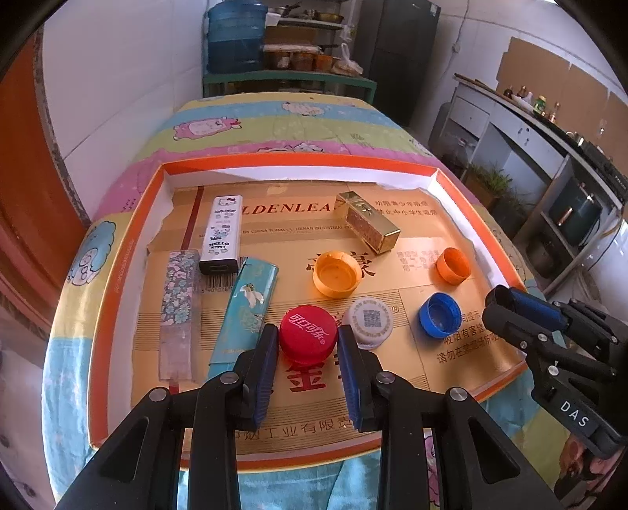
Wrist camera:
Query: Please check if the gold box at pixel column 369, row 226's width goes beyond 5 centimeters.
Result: Nope.
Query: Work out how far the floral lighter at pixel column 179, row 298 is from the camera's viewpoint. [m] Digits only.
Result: 0.118
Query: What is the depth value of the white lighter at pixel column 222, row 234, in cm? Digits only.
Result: 15.7
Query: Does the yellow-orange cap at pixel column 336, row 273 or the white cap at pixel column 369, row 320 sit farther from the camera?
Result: yellow-orange cap
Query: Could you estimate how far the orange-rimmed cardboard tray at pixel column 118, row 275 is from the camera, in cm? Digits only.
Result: 11.6
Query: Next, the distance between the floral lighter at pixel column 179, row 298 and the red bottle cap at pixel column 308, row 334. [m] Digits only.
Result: 0.073
